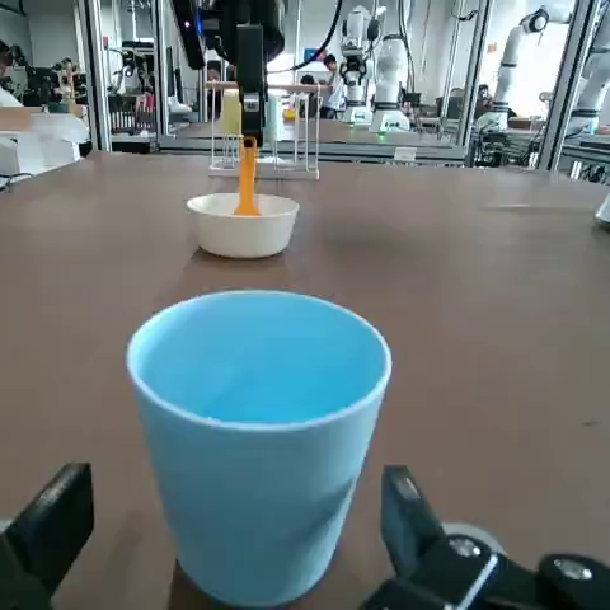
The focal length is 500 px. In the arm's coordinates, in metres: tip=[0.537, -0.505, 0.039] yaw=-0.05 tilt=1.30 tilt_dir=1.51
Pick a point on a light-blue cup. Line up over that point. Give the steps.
Light-blue cup: pixel (258, 433)
Going straight down, the gripper lands at: (240, 565)
Error right in the picture ≈ 0.007 m
Error up in the picture ≈ -0.031 m, after correcting for the viewing angle (in raw pixels, the point is above the landing spot)
Picture right, in the arm's axes = (cos(yaw), sin(yaw)) = (cos(-0.05), sin(-0.05)) = (0.999, -0.050)
Picture up, in the arm's axes = (-sin(yaw), cos(yaw)) = (0.050, 0.999)
Move = error right * picture right + error up * picture up = 0.007 * (0.999, -0.050) + (-0.031) * (0.050, 0.999) = (0.005, -0.031) m
Goal = tip + move = (0.537, -0.505) + (0.005, -0.031) = (0.542, -0.536) m
Distance to move = sqrt(0.005^2 + (-0.031)^2) = 0.031 m
Already lined up (within 0.02 m)? 0.031 >= 0.02, so no
